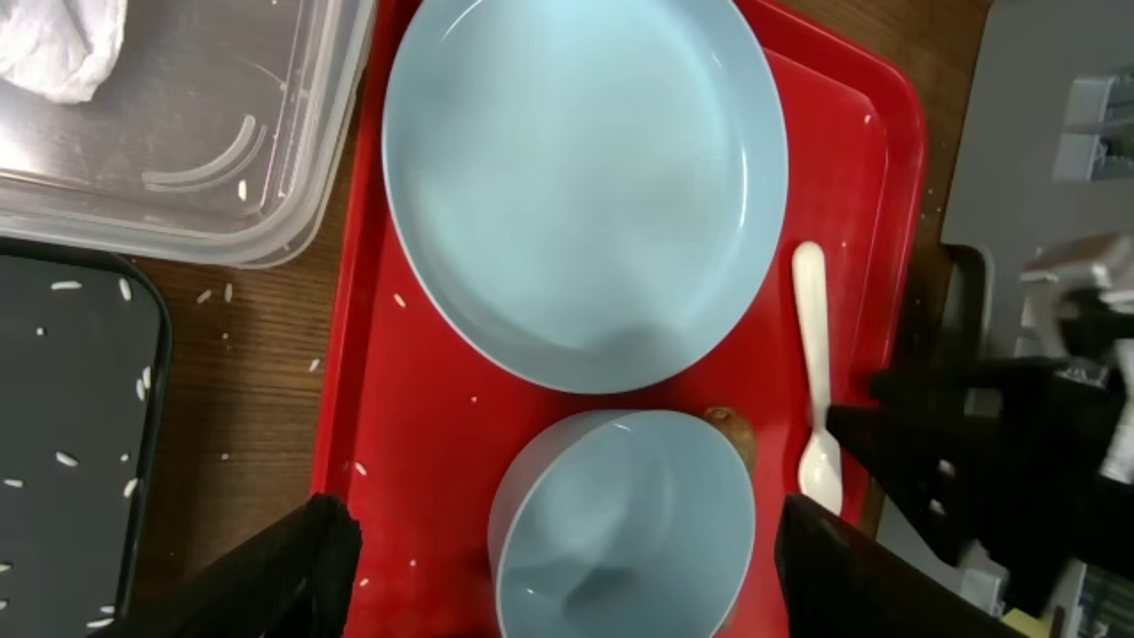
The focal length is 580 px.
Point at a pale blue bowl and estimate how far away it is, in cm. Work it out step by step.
Pixel: (621, 532)
Edge pixels: (489, 523), (753, 523)
Apparent span = 753 - 489 = 264 px
Physical span ~ 11.4 cm
Depth = focal length * physical span / apparent span = 580 * 11.4 / 264 = 25.0 cm
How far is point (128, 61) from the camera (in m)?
0.174
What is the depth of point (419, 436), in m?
0.231
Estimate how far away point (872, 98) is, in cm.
31.9
